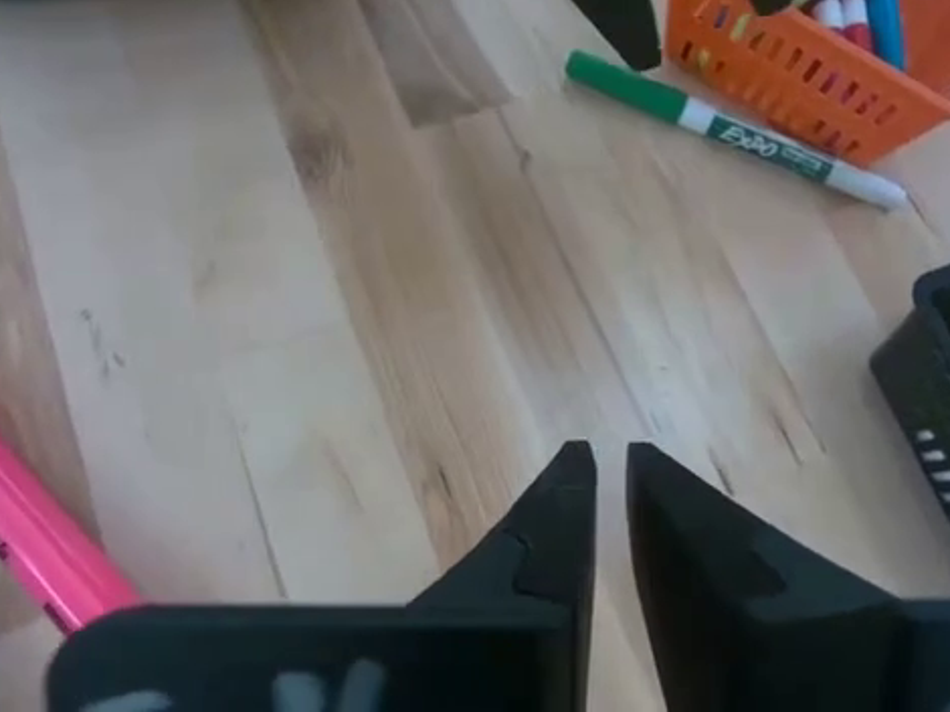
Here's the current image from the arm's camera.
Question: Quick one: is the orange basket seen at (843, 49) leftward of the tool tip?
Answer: no

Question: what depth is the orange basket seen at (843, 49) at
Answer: 7.8 inches

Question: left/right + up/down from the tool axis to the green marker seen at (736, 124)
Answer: right: 2.4 inches; up: 2.0 inches

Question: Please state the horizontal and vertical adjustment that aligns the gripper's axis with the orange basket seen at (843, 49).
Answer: right: 3.1 inches; up: 2.9 inches

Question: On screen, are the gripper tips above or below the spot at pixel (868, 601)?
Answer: above

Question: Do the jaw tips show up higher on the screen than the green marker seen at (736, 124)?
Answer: no

